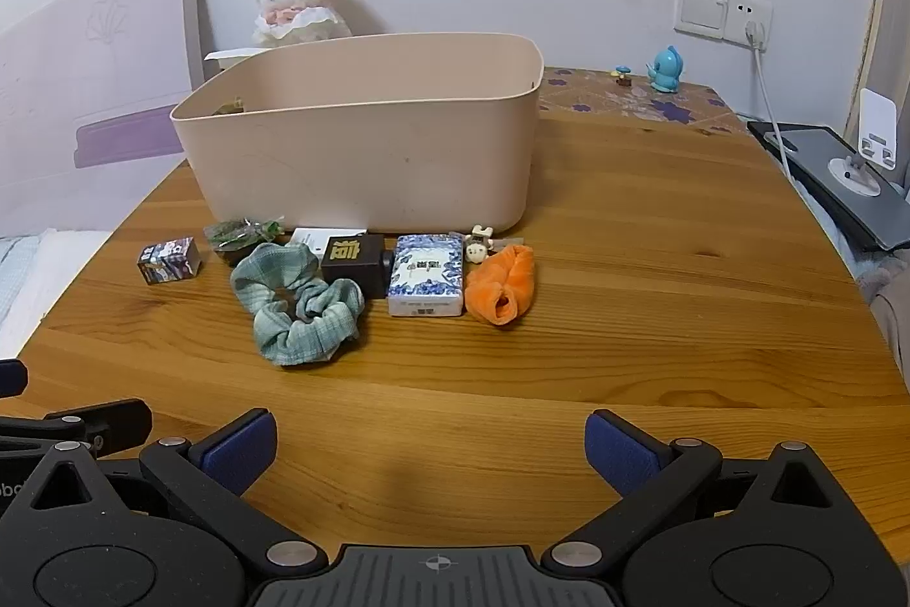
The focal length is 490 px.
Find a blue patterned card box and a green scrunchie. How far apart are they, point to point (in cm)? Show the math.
Blue patterned card box: at (427, 260), depth ≈ 32.9 cm
Green scrunchie: at (273, 266), depth ≈ 30.7 cm
Offset in the image plane ≈ 10.2 cm
Depth offset = 32.9 - 30.7 = 2.2 cm
Straight-line distance = √(offset in the image plane² + depth offset²) = √(10.2² + 2.2²) = 10.4 cm
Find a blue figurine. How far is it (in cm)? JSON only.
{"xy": [664, 71], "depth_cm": 60.4}
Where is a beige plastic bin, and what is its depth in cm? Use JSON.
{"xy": [377, 132], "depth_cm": 30.7}
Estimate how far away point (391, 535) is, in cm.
21.8
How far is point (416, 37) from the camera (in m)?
0.438
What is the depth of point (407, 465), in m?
0.245
